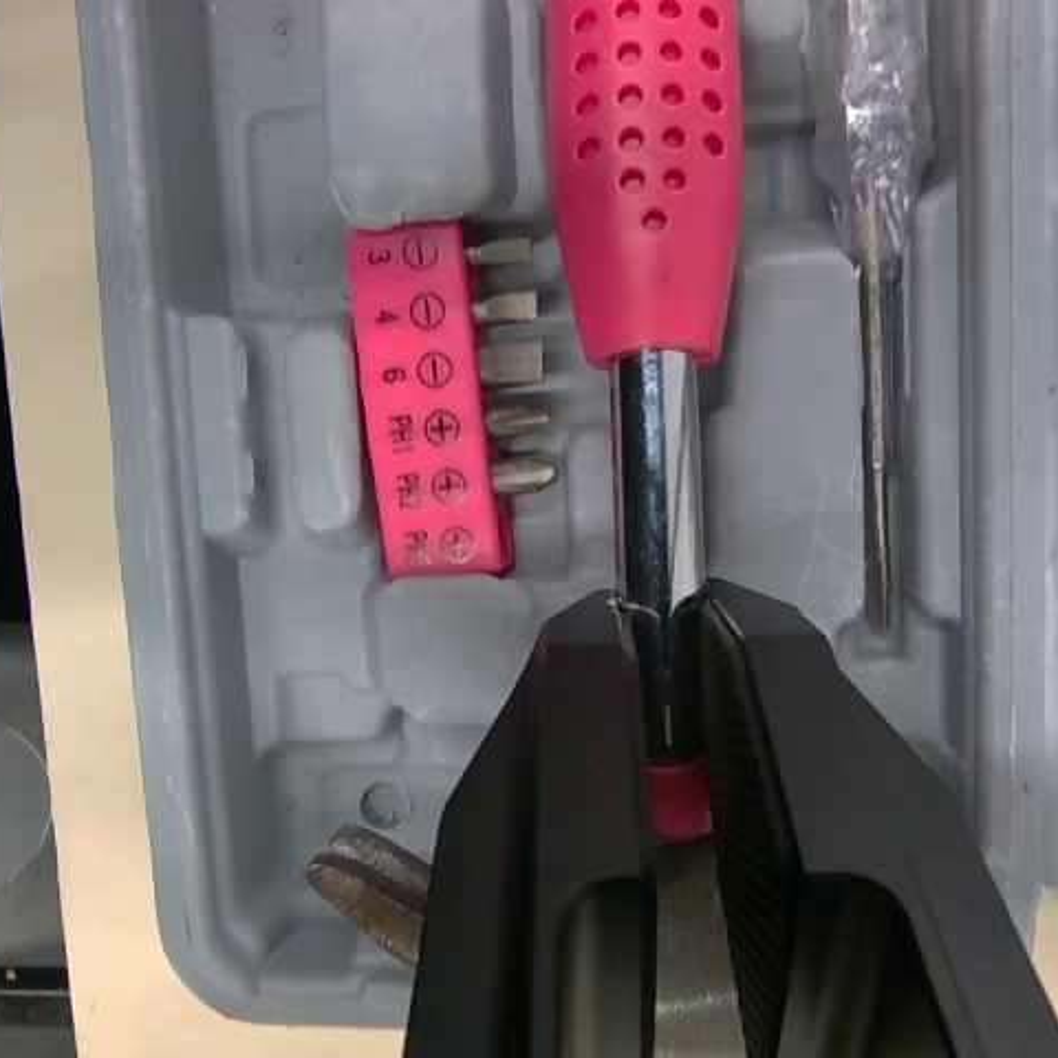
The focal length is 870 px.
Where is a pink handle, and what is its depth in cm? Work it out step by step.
Pixel: (644, 71)
Endpoints: (553, 184), (740, 180)
Size in the image = sqrt((740 - 553)**2 + (184 - 180)**2) = 187 px
Real size ~ 2.1 cm
Distance from the camera = focal length * real size / size in the image = 870 * 2.1 / 187 = 9.8 cm
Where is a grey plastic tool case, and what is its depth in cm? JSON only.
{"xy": [320, 695], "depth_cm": 13.1}
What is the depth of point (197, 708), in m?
0.120
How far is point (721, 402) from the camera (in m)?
0.112
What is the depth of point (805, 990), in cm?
6.2
